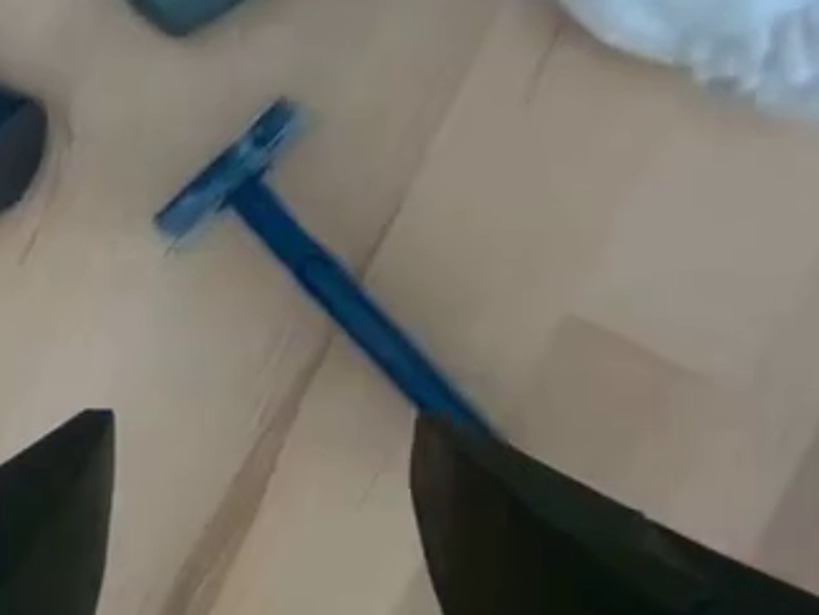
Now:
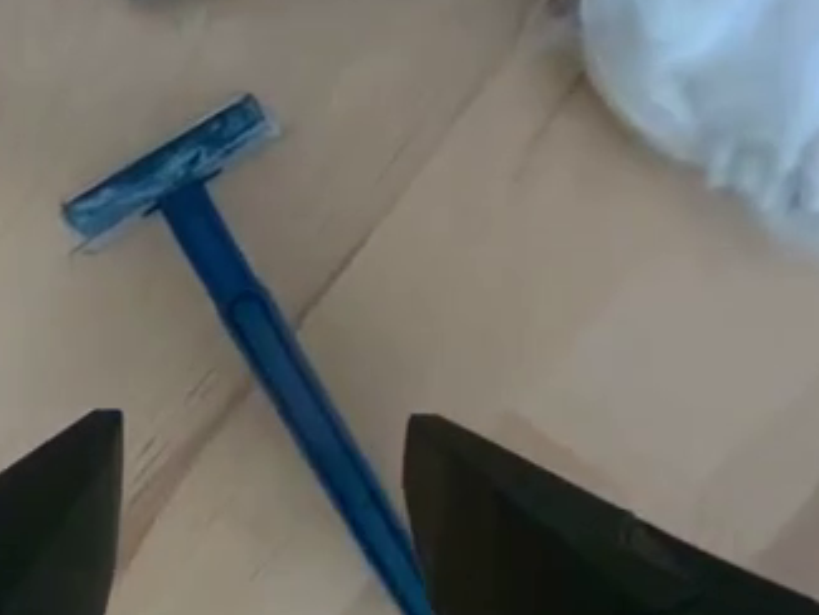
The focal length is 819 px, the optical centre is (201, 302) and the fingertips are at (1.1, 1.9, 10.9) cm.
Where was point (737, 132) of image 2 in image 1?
[709, 31]
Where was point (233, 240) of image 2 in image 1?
[292, 216]
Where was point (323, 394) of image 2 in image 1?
[397, 326]
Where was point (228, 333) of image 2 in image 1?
[304, 292]
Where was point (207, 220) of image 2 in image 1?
[269, 204]
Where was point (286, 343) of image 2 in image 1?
[355, 290]
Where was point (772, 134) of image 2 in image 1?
[740, 27]
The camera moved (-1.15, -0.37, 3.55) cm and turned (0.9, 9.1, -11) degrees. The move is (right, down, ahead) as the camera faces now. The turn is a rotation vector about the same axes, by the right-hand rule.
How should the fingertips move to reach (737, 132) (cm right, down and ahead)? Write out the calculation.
Same point in image 1: (709, 31)
Lens distortion: small
Without the rotation = (709, 31) rotated by (-0.9, -9.1, 11) degrees = (579, 148)
Disparity in x = 579 - 737 = -158 px
Pixels from centre = 579 - 201 = 378 px
Depth = (focal length * move right - pixels from centre * move ahead) / disparity = (819 * (-1.15) - 378 * 3.55) / (-158) = (-941.85 - 1341.9) / (-158) = -2283.75 / (-158) = 14.5 cm
Right of the camera = (x - centre x) * depth / focal length = (737 - 201) * 14.5 / 819 = 9.5 cm
Down from the camera = (y - centre y) * depth / focal length = (132 - 302) * 14.5 / 819 = -3.0 cm
Offset = (right, down, depth) - fingertips = (9.5, -3.0, 14.5) - (1.1, 1.9, 10.9) = (8.4, -4.9, 3.6) cm
Between the fingers? no
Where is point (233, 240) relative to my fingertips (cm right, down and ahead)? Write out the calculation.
Same point in image 1: (292, 216)
Lens distortion: small
Without the rotation = (292, 216) rotated by (-0.9, -9.1, 11) degrees = (176, 236)
Disparity in x = 176 - 233 = -57 px
Pixels from centre = 176 - 201 = -25 px
Depth = (focal length * move right - pixels from centre * move ahead) / disparity = (819 * (-1.15) - (-25) * 3.55) / (-57) = (-941.85 - (-88.75)) / (-57) = -853.1 / (-57) = 15.0 cm
Right of the camera = (x - centre x) * depth / focal length = (233 - 201) * 15.0 / 819 = 0.6 cm
Down from the camera = (y - centre y) * depth / focal length = (240 - 302) * 15.0 / 819 = -1.1 cm
Offset = (right, down, depth) - fingertips = (0.6, -1.1, 15.0) - (1.1, 1.9, 10.9) = (-0.5, -3.0, 4.1) cm
Between the fingers? no
